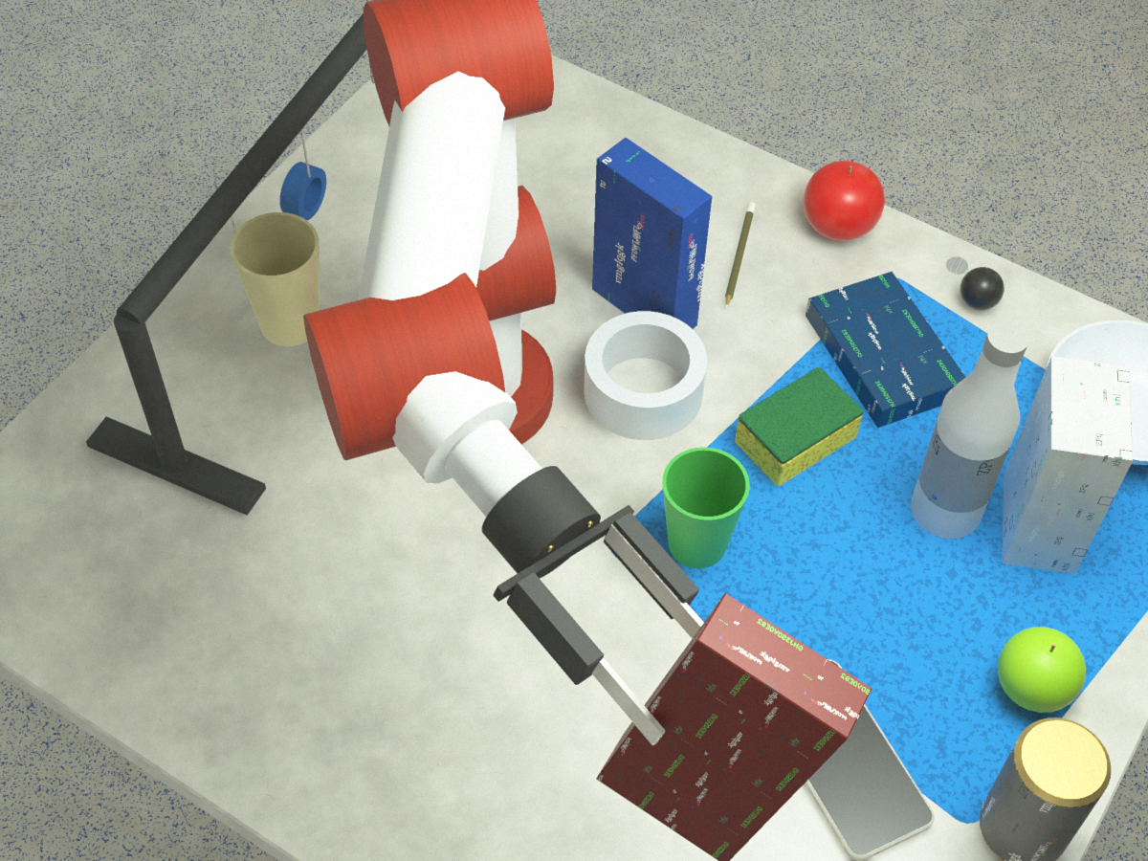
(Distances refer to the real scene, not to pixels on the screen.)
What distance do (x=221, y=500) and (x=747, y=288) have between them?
1.699 ft

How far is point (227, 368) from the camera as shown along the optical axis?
147.6 centimetres

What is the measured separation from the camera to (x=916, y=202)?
8.309 ft

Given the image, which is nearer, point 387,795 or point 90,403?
point 387,795

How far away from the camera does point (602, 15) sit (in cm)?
277.2

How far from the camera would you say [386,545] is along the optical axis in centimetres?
137.1

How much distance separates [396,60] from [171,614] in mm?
503

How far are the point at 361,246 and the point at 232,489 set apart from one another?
296 millimetres

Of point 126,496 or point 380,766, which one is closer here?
point 380,766

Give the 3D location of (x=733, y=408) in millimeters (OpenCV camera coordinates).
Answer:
(140, -19, 1457)

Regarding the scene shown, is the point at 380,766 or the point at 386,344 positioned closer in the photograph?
the point at 386,344

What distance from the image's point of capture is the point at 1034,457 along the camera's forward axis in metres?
1.293

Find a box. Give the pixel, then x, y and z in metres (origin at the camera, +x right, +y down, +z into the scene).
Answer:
(735, 730), at (0.092, 0.171, 0.944)

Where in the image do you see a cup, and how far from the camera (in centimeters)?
(702, 495), 136.1 centimeters

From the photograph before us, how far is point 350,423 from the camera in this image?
3.378 feet

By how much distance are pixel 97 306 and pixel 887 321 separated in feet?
4.369

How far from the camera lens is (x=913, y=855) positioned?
122.1cm

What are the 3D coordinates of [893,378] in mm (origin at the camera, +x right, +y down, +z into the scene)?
(278, -46, 1445)

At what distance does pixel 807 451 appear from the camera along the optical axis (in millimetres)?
1392
